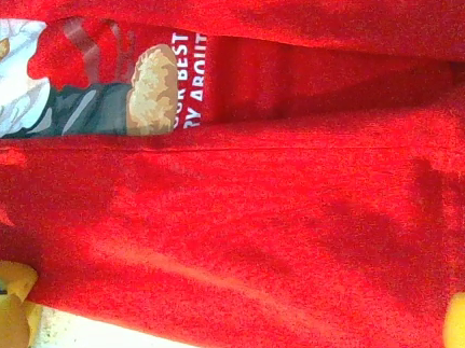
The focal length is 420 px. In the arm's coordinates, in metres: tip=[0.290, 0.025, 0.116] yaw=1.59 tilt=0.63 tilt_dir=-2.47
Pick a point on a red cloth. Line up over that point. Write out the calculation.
Red cloth: pixel (304, 234)
Where the gripper would land: (322, 248)
Offset right in the picture ≈ -0.008 m
Offset up in the picture ≈ 0.005 m
Picture right, in the arm's axes = (cos(yaw), sin(yaw)) = (cos(1.59), sin(1.59)) = (-0.019, 1.000)
Picture up, in the arm's axes = (-sin(yaw), cos(yaw)) = (-1.000, -0.019)
Move = offset right * picture right + offset up * picture up = -0.008 * (-0.019, 1.000) + 0.005 * (-1.000, -0.019) = (-0.005, -0.008) m
Goal = tip + move = (0.290, 0.025) + (-0.005, -0.008) = (0.285, 0.017) m
Length of the move = sqrt((-0.005)^2 + (-0.008)^2) = 0.009 m
Already lined up (within 0.02 m)? 0.009 < 0.02, so yes
